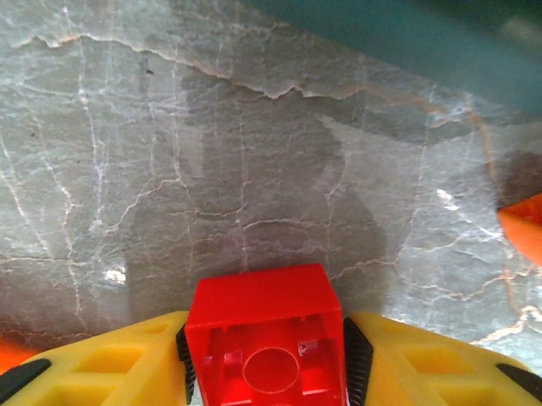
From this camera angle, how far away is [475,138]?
83mm

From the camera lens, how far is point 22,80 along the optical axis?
7.4 centimetres

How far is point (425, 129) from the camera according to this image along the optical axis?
0.081 metres

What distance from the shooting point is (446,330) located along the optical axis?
9.8 centimetres

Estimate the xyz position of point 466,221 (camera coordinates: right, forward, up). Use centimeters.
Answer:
(5.3, 8.9, -0.5)

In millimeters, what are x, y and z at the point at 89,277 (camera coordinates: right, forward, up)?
(-47, 87, -19)

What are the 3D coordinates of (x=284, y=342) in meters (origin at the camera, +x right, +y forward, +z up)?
(0.004, 0.071, -0.030)

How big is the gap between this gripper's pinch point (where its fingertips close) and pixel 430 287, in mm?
47

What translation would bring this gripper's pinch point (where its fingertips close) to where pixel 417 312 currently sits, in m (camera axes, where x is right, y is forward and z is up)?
(0.043, 0.002, 0.003)

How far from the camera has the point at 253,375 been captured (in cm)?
7.3

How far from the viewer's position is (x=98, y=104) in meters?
0.076

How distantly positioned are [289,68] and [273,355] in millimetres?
64

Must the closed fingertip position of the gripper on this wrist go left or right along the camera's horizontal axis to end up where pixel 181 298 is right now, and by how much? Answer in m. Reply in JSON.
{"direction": "left", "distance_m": 0.024}

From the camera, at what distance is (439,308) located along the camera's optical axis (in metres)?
0.096

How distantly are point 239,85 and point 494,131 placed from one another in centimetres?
6.4

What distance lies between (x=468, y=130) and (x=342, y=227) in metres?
0.039

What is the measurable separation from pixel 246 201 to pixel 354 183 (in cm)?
2.8

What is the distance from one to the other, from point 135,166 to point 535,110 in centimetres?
9.8

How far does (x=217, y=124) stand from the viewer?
0.078 meters

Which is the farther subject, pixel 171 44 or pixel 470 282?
pixel 470 282

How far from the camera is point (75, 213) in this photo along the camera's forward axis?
0.083 m
